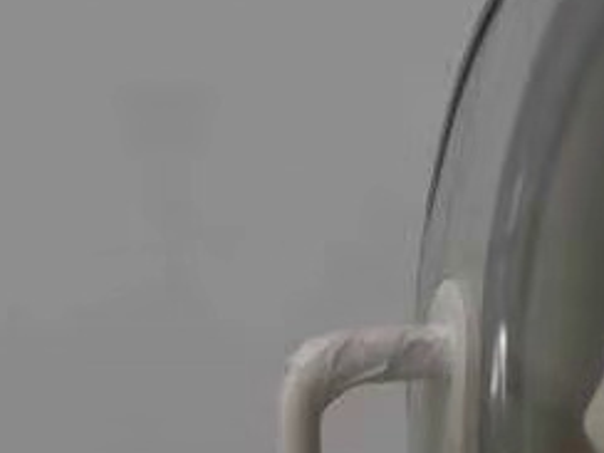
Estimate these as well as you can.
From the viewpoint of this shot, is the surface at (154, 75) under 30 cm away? nope
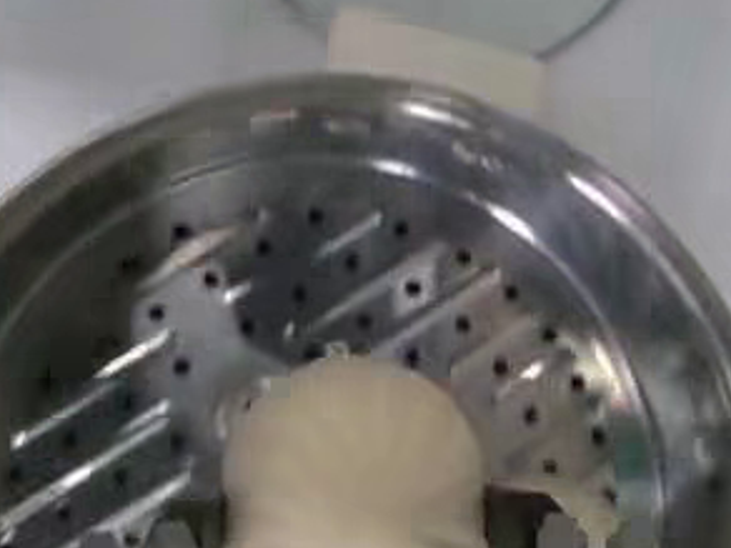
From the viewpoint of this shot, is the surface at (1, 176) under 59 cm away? yep
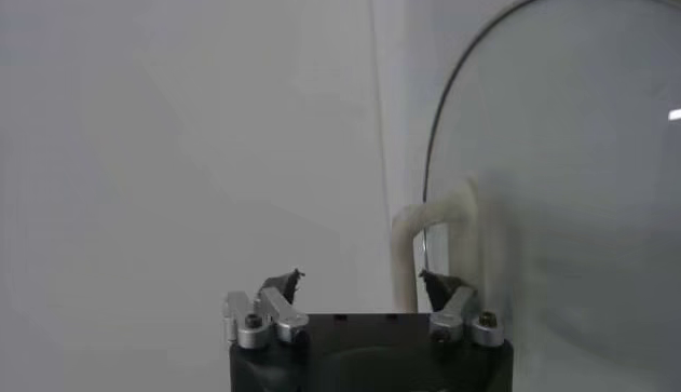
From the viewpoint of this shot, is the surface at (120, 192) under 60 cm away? yep
